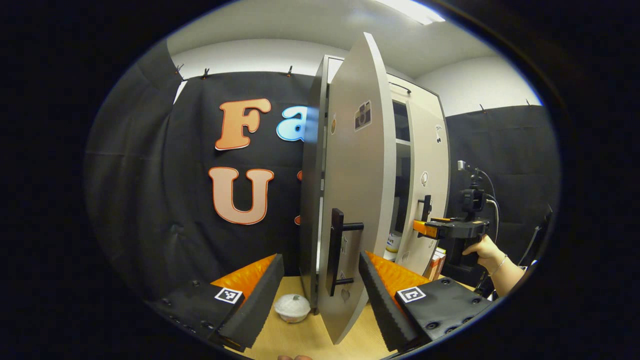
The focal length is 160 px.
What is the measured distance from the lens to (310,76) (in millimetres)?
781

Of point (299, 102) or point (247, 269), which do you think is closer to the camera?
point (247, 269)

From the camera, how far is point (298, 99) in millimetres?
771

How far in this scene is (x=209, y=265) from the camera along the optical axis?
640 millimetres

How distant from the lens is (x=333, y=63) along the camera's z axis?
38.1 cm

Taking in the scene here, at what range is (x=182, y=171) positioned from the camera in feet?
1.913

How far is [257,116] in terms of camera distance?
0.681m

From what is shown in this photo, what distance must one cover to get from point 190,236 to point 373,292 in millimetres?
902

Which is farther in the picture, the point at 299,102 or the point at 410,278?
the point at 299,102

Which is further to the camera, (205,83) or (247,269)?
(205,83)

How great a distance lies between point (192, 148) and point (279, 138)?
470 millimetres

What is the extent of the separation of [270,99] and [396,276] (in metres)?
0.924

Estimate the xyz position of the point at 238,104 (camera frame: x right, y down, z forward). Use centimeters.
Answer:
(-41.5, -45.0, 64.9)

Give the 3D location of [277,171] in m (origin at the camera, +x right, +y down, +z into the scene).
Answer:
(-0.194, -0.056, 0.711)

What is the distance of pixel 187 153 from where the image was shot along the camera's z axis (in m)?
0.596

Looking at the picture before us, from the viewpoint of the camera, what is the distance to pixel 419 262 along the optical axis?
45.8 centimetres

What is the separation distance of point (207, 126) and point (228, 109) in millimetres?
144
